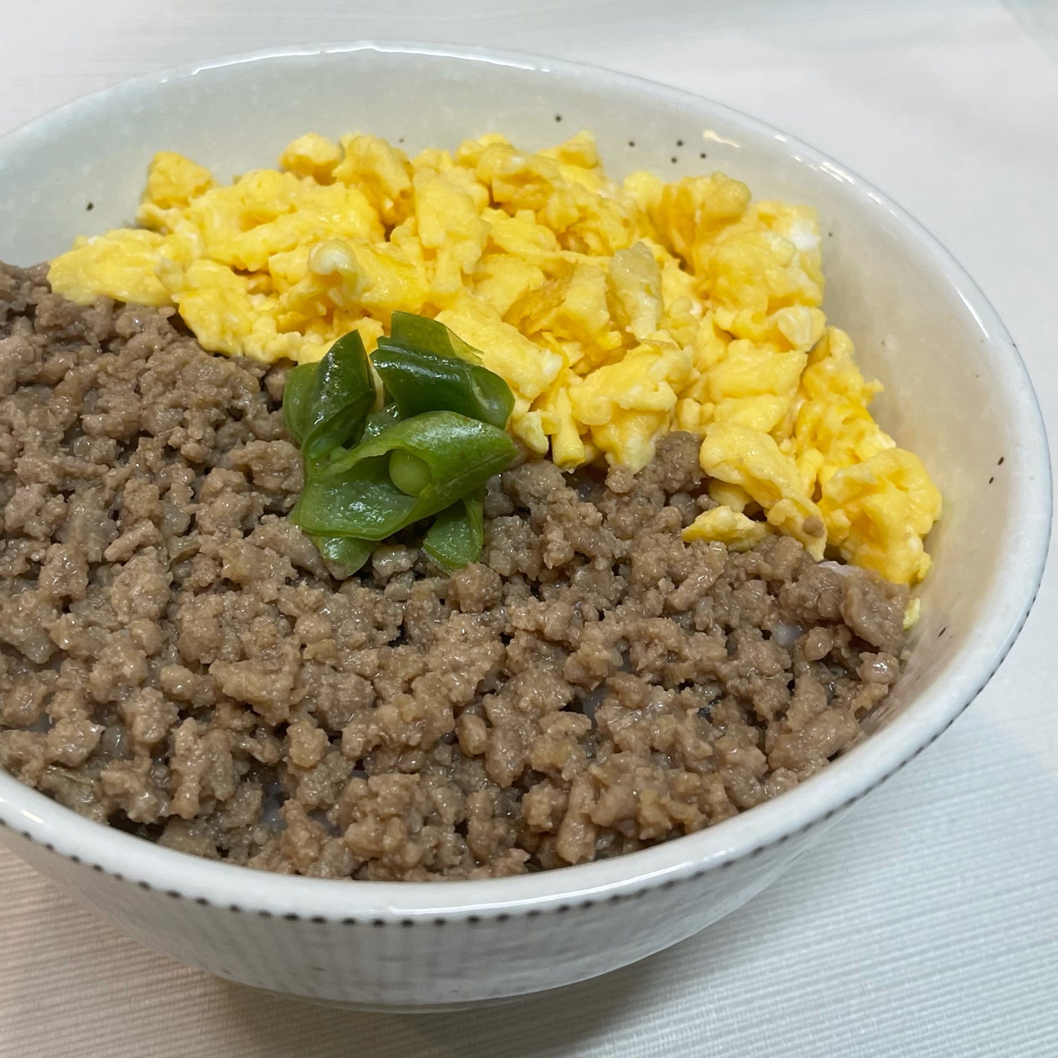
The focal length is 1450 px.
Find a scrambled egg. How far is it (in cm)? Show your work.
Pixel: (551, 316)
Edge pixels: (151, 183), (938, 494)
Apparent size = sqrt((938 - 151)**2 + (494 - 183)**2) = 846 px
True size ~ 10.7 cm
Depth = focal length * true size / apparent size = 1450 * 10.7 / 846 = 18.3 cm
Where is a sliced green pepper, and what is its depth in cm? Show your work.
Pixel: (373, 488)
Edge pixels: (293, 519), (507, 435)
Apparent size = sqrt((507 - 293)**2 + (519 - 435)**2) = 230 px
True size ~ 2.6 cm
Depth = focal length * true size / apparent size = 1450 * 2.6 / 230 = 16.4 cm
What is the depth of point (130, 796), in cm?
14.2
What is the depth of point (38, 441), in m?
0.17
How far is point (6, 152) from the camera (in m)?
0.18
